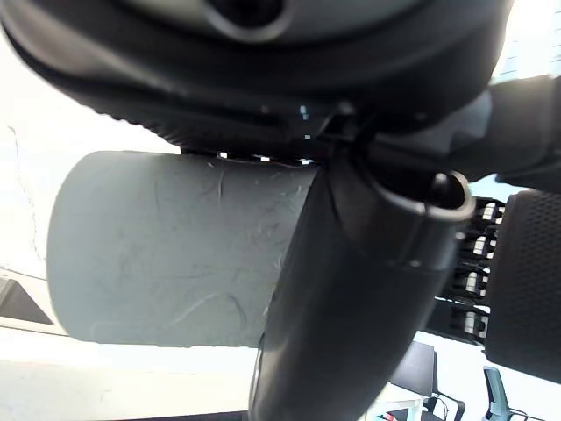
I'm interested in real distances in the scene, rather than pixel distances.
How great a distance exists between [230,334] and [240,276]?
17 mm

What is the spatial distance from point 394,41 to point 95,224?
83mm

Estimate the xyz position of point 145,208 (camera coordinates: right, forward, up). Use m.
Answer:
(-0.042, 0.077, 0.003)

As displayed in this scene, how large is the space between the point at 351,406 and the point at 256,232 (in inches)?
2.00

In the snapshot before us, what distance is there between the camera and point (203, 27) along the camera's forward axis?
39mm

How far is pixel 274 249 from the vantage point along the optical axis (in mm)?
77

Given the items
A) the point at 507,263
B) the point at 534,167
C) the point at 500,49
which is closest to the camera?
the point at 500,49

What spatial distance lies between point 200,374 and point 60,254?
0.815 feet

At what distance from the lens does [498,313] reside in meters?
0.116

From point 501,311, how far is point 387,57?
12.4cm

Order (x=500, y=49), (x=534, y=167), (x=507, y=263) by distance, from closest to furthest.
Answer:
(x=500, y=49) → (x=534, y=167) → (x=507, y=263)

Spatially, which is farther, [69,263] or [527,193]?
[527,193]

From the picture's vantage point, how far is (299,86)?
0.044 metres

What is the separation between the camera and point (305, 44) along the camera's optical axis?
0.040 metres

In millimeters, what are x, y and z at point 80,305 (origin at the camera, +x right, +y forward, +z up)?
(-59, 74, -24)

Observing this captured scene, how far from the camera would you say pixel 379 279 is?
0.051 metres

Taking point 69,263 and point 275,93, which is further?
point 69,263

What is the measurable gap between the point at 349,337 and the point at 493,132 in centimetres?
5.9

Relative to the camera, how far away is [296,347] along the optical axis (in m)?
0.064

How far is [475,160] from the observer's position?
0.067 meters

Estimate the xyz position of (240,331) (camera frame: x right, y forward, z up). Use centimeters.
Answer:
(-1.5, 7.8, -3.3)

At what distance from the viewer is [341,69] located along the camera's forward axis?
1.66 inches

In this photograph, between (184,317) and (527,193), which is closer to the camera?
(184,317)
